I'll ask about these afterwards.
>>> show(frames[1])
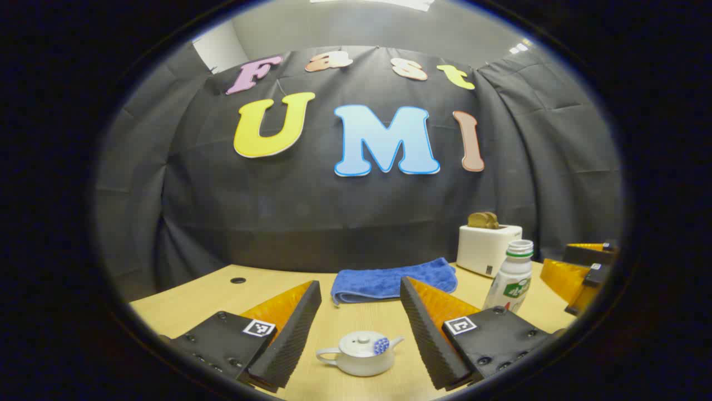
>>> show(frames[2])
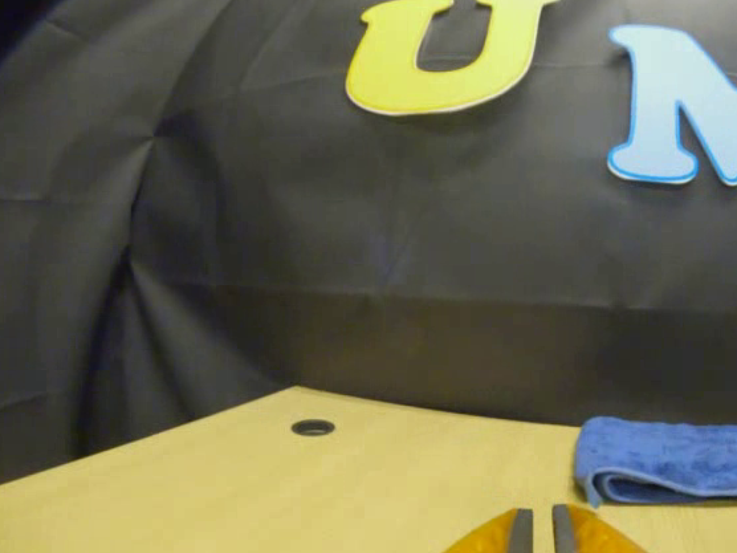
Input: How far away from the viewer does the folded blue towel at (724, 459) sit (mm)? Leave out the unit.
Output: 300
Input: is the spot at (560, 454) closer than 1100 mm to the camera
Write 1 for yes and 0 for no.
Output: 1
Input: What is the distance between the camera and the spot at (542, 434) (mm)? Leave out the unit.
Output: 546
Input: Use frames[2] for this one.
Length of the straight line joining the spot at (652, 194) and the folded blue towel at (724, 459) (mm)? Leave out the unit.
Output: 444
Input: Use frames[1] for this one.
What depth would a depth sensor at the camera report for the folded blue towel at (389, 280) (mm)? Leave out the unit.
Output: 499
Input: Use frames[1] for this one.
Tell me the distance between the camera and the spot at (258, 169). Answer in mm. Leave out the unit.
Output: 657
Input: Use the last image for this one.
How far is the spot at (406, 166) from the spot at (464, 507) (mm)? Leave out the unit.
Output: 584
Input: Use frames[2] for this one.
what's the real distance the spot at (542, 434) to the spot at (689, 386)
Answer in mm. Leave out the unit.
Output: 249
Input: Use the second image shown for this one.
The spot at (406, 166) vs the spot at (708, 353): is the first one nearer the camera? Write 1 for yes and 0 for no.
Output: 0
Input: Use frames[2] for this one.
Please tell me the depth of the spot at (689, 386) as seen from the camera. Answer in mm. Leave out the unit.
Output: 489
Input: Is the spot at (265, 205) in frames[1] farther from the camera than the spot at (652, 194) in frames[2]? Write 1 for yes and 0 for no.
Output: 1
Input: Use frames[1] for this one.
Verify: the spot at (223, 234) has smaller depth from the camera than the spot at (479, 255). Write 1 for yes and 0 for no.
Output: 0
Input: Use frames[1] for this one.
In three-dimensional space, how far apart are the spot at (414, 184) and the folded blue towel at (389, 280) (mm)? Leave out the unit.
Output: 423
